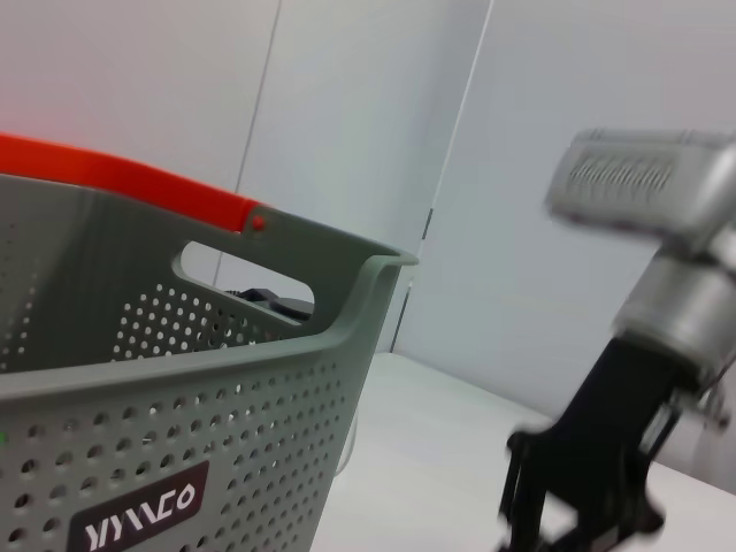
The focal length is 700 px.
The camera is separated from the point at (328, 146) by 28.1 inches.
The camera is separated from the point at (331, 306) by 16.0 inches.
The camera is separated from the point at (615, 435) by 13.0 inches.
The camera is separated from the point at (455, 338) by 37.1 inches.
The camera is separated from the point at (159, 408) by 8.8 inches.
